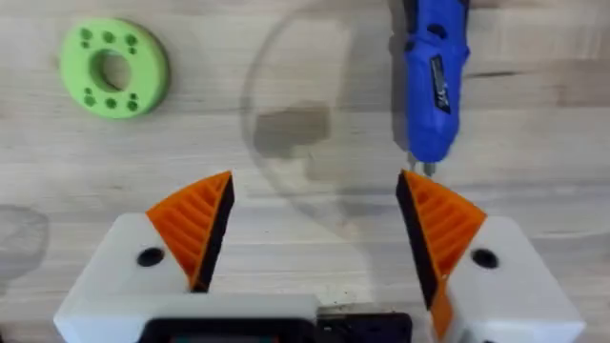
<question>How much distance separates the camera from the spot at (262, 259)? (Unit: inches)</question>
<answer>About 15.4 inches</answer>
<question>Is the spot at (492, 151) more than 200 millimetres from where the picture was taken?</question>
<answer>Yes</answer>
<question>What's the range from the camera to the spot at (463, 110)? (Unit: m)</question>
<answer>About 0.340 metres</answer>
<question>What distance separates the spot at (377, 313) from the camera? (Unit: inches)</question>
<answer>About 16.3 inches</answer>
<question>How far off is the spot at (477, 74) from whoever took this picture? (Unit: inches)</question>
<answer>About 13.0 inches</answer>
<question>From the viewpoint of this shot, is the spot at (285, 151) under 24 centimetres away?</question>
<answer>No</answer>
